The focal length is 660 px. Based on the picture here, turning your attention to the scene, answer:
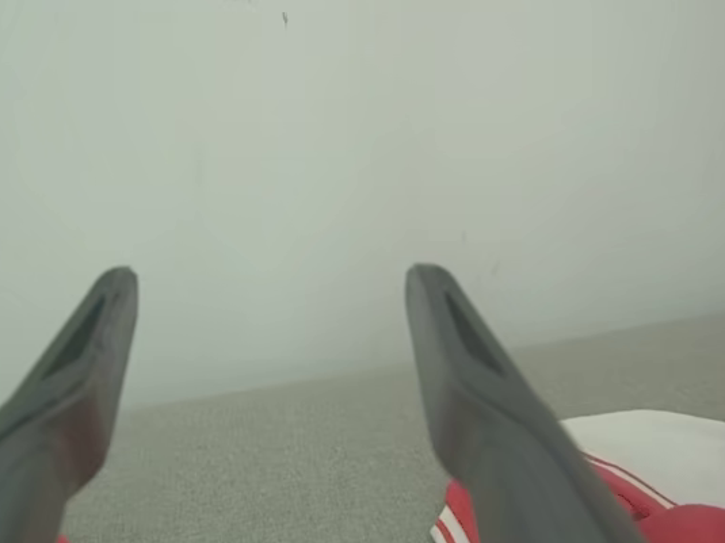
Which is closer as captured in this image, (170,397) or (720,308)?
(170,397)

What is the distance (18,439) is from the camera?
0.235 ft

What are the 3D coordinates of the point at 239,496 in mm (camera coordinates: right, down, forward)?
(-67, 122, 351)

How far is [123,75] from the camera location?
0.514 meters

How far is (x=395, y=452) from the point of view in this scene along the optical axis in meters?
0.384

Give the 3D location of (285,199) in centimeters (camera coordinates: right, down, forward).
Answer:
(-7.0, -6.4, 58.3)

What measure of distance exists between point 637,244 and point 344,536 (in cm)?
49.3

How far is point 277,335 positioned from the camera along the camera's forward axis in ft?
2.046

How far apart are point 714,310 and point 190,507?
61.7 centimetres

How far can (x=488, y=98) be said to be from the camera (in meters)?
0.606

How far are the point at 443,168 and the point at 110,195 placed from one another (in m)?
0.297

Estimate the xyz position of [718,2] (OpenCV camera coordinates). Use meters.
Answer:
(0.317, -0.243, 0.638)

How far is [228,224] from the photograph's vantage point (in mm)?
575

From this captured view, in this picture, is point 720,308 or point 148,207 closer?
point 148,207

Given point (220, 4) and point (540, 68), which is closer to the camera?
point (220, 4)

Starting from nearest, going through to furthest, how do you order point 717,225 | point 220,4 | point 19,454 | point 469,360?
1. point 19,454
2. point 469,360
3. point 220,4
4. point 717,225

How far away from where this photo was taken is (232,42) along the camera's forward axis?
20.89 inches

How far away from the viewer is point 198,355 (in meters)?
0.608

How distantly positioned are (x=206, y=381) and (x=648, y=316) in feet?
1.499

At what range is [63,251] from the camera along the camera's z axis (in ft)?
1.779

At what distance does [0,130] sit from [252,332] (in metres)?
0.282

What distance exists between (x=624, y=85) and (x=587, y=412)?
13.81 inches

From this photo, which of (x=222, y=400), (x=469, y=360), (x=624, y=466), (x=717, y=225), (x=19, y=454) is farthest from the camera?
(x=717, y=225)
